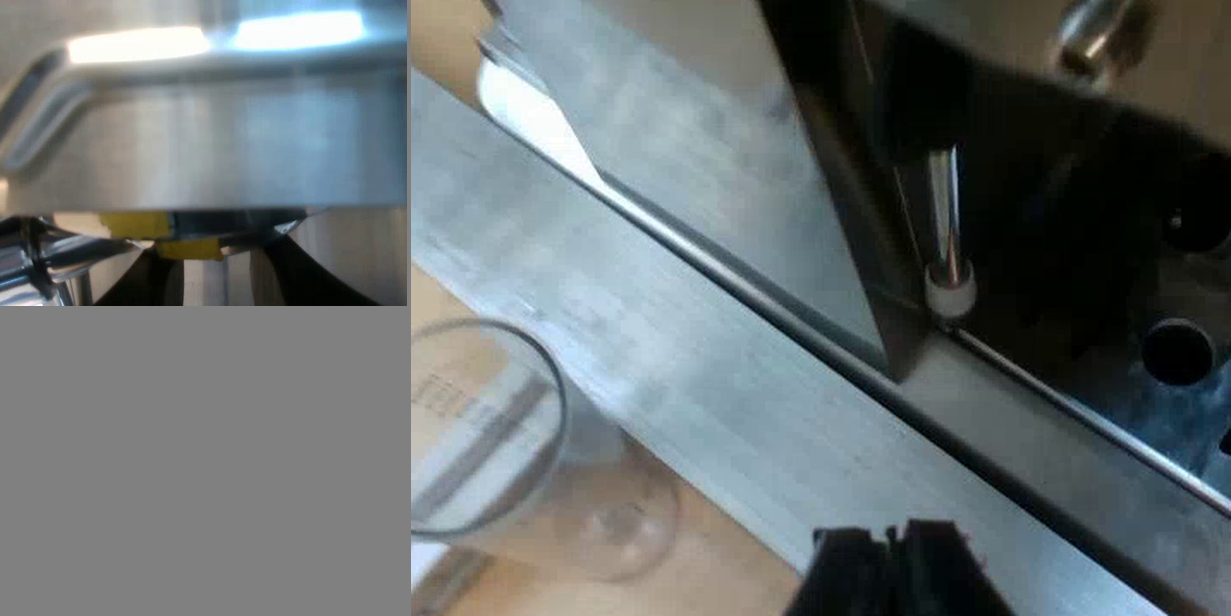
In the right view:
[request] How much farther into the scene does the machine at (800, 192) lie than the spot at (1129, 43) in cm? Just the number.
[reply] 11.1
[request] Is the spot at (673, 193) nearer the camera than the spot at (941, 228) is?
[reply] no
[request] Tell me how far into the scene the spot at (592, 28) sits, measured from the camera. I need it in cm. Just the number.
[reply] 24.0
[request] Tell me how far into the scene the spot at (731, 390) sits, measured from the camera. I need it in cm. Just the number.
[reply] 29.1
